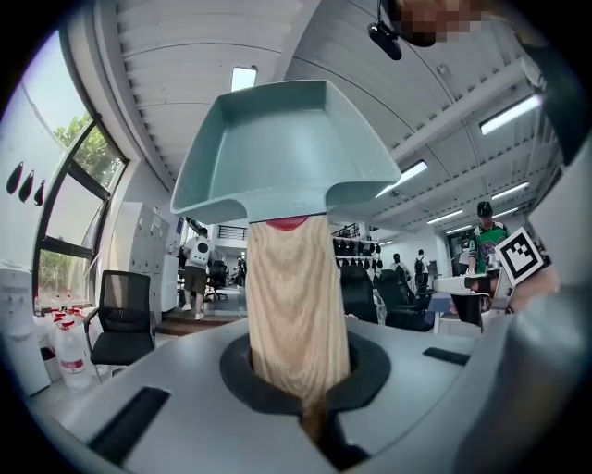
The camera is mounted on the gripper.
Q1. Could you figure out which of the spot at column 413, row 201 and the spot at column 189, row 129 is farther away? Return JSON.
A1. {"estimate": "spot at column 413, row 201"}

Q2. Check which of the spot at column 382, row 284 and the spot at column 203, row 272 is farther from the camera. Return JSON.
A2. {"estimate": "spot at column 203, row 272"}

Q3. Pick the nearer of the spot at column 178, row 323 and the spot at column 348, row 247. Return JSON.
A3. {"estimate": "spot at column 178, row 323"}

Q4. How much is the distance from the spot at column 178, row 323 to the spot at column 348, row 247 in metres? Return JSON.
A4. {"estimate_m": 3.78}

